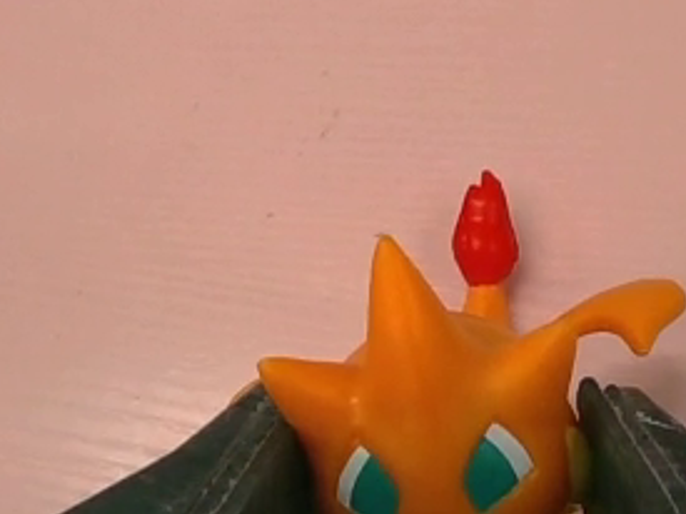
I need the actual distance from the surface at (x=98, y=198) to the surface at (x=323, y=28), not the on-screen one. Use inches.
2.6 inches

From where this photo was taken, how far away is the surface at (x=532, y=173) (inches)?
8.0 inches

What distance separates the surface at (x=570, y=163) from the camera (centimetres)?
20.3 centimetres

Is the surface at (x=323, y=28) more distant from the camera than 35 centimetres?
No

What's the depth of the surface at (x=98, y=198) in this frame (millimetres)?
230 millimetres

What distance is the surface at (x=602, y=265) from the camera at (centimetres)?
19.2 centimetres

